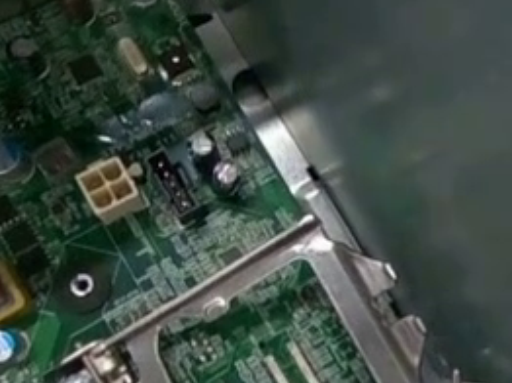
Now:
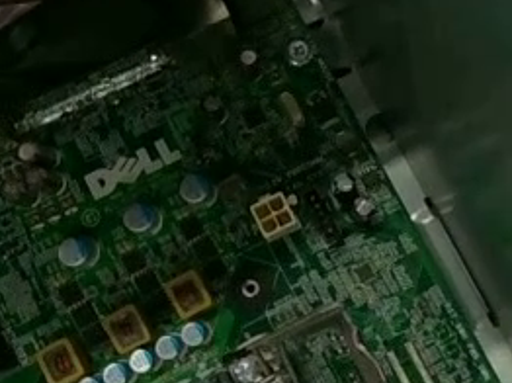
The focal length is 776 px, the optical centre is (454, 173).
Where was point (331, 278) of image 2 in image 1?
[189, 267]
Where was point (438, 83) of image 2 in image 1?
out of view
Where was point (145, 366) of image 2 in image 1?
out of view
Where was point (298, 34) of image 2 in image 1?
out of view
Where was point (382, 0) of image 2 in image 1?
out of view
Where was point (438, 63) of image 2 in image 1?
out of view
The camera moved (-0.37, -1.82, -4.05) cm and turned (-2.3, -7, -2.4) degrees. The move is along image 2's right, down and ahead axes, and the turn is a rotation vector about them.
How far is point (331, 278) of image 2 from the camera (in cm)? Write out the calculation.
In image 1: (189, 267)
Lens distortion: small
Corrected for the turn = (189, 267) rotated by (2.3, 7, 2.4) degrees = (289, 224)
Parallax in y = 224 - 278 = -54 px
Pixels from centre = 224 - 173 = 51 px
Depth = (focal length × move down - pixels from centre × move ahead) / parallax = (776 × (-1.82) - 51 × (-4.05)) / (-54) = (-1412.32 - (-206.55)) / (-54) = -1205.77 / (-54) = 22.3 cm
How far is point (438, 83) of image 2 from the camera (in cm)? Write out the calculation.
In image 1: out of view, so can't triangulate
Depth by eye ≈ 16.1 cm
